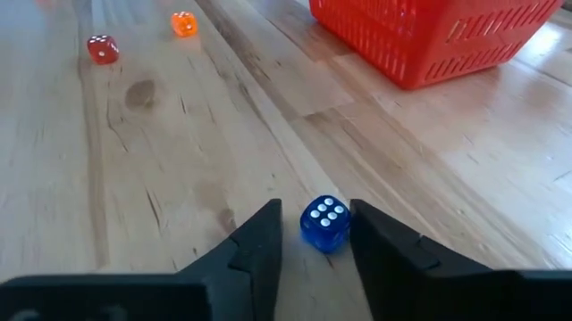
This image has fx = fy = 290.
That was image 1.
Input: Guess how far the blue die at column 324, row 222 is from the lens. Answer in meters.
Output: 0.089 meters
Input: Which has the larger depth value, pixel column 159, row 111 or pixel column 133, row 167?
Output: pixel column 159, row 111
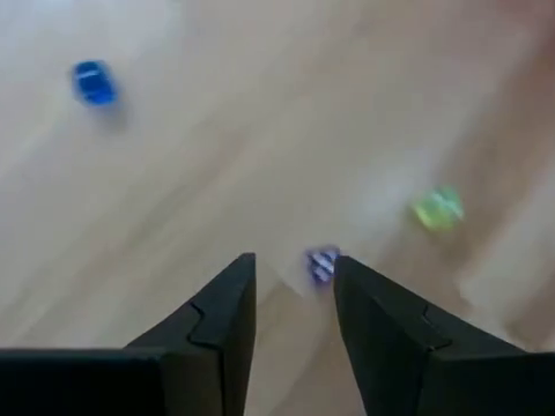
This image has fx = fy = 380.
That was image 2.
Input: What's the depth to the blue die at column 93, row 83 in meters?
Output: 0.167 meters
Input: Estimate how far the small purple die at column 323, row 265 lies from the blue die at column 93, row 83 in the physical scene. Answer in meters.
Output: 0.132 meters
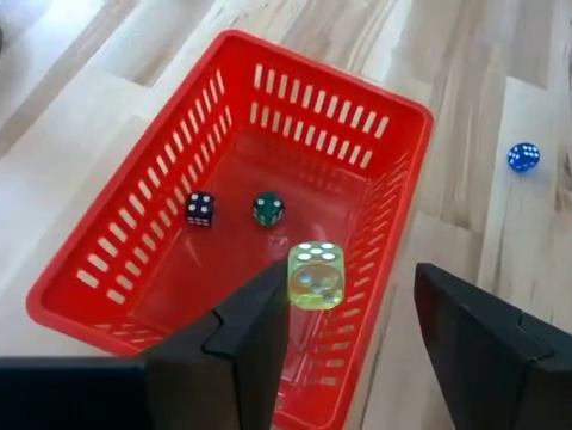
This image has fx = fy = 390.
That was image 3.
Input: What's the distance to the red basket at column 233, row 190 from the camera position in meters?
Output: 0.221 meters
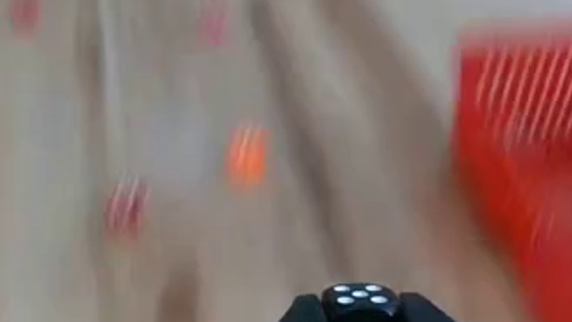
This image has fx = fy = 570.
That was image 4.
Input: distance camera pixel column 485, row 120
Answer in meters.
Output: 0.273 meters
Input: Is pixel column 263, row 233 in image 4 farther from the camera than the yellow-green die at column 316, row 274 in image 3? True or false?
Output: true
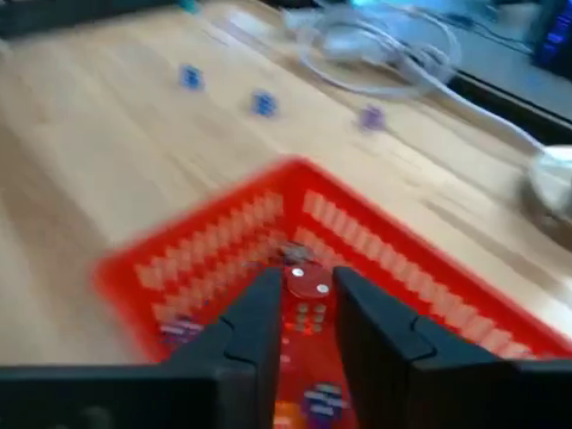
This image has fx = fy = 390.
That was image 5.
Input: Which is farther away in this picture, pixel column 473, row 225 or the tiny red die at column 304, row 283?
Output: pixel column 473, row 225
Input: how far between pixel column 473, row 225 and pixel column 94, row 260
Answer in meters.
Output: 0.231 meters
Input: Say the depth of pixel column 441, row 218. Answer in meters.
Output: 0.252 meters
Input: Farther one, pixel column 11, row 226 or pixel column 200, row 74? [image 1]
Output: pixel column 200, row 74
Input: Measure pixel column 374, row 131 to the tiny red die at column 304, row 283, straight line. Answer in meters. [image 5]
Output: 0.164 meters
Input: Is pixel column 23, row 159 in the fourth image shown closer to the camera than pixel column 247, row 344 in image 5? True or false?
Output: false
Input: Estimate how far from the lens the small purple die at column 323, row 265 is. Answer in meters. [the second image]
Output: 0.165 meters
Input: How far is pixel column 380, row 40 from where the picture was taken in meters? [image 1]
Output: 0.156 meters
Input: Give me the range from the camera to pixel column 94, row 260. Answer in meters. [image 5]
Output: 0.211 meters
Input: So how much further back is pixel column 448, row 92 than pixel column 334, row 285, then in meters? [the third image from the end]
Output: 0.171 meters
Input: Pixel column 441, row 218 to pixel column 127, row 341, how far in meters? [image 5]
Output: 0.198 meters
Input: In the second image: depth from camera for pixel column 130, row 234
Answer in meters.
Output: 0.163 meters
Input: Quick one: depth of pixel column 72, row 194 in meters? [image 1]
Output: 0.100 meters
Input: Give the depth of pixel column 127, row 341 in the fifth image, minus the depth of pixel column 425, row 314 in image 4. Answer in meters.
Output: 0.091 meters
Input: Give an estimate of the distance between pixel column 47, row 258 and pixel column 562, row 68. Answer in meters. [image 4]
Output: 0.249 meters
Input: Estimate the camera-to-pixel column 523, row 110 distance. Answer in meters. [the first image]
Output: 0.149 meters
